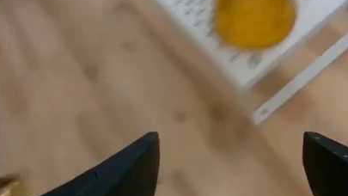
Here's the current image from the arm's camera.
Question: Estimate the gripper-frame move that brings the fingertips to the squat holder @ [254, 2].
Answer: right 0.019 metres, up 0.052 metres, forward 0.107 metres

